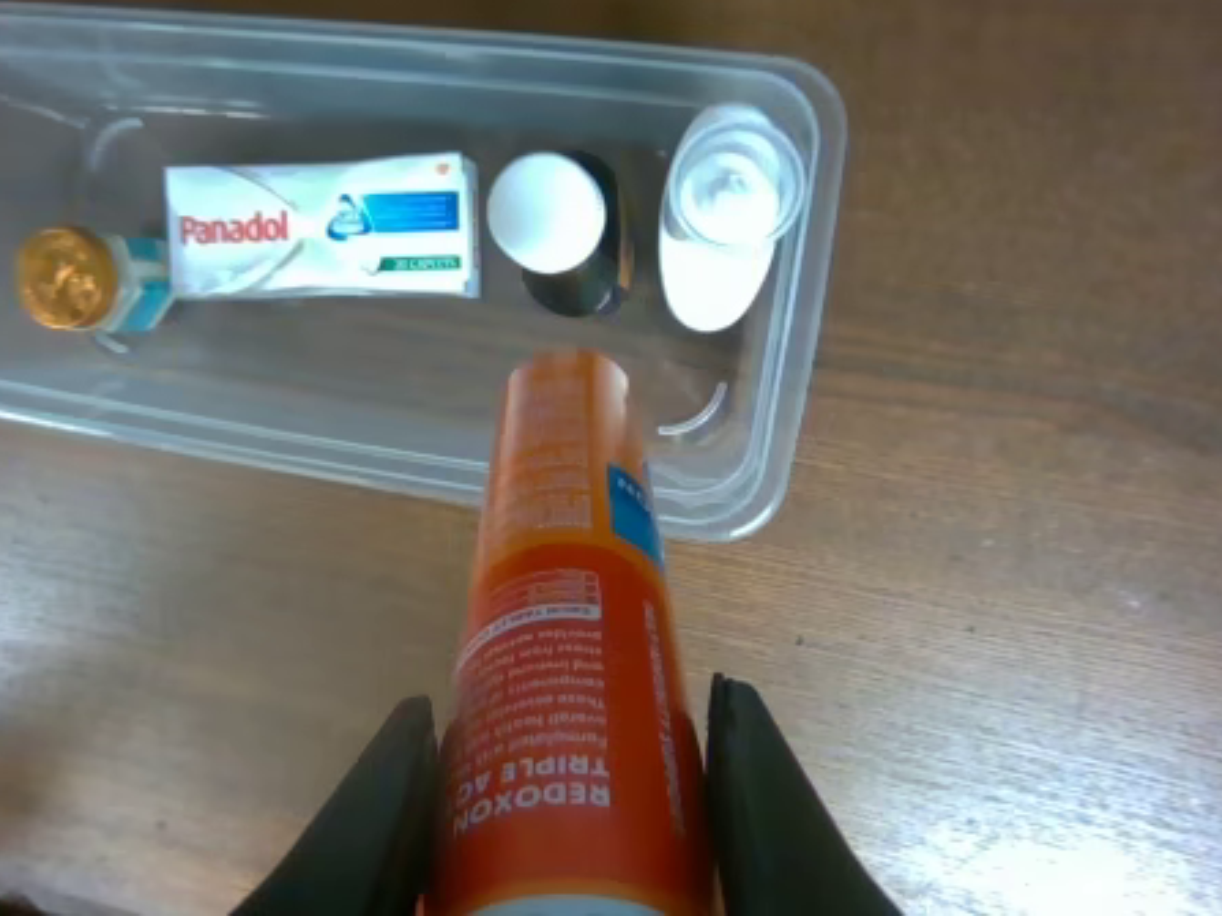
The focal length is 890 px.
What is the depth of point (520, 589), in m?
0.092
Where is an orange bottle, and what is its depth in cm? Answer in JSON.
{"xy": [572, 835], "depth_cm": 6.5}
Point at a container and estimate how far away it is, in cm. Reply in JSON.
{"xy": [25, 108], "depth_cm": 34.8}
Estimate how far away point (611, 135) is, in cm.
33.5
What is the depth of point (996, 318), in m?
0.324
